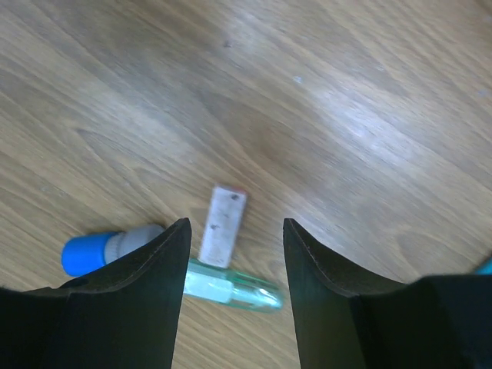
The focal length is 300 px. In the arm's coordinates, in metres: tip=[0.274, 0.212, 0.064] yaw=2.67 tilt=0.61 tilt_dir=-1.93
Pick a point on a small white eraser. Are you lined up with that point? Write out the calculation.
Small white eraser: pixel (227, 203)
Going straight down, the gripper lands at: (243, 200)
Gap right in the picture ≈ -0.010 m
Gap up in the picture ≈ -0.002 m
Picture right, in the arm's axes = (cos(yaw), sin(yaw)) = (cos(2.67), sin(2.67)) = (-0.891, 0.454)
Picture up, in the arm's axes = (-sin(yaw), cos(yaw)) = (-0.454, -0.891)
Move = gap right × picture right + gap up × picture up = -0.010 × (-0.891, 0.454) + (-0.002) × (-0.454, -0.891) = (0.010, -0.003) m
Goal = tip + move = (0.274, 0.212) + (0.010, -0.003) = (0.284, 0.209) m
Length of the move = √(0.010² + (-0.003)²) = 0.010 m
Lined up (within 0.02 m)? 0.010 < 0.02, so yes
